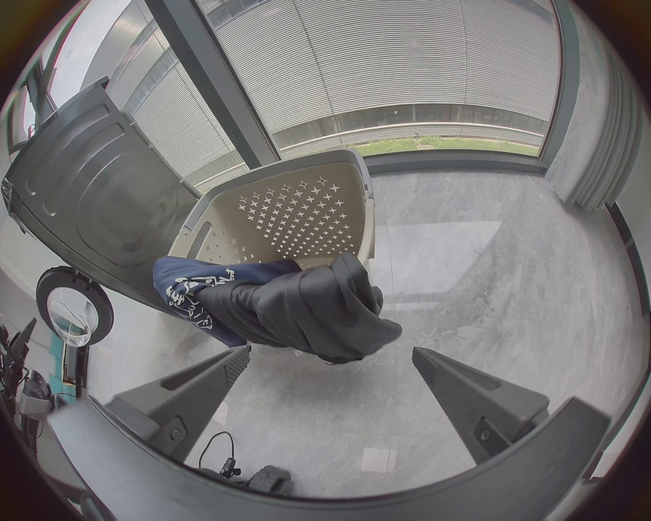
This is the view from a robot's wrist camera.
If you measured from the camera, would the spot at [283, 386] or the spot at [379, 391] be closer? -> The spot at [379, 391]
How far from the camera would you say the spot at [462, 137] is (inches)? -> 22.5 inches
From the camera, how far is the spot at [395, 171] (inches)? -> 28.4 inches
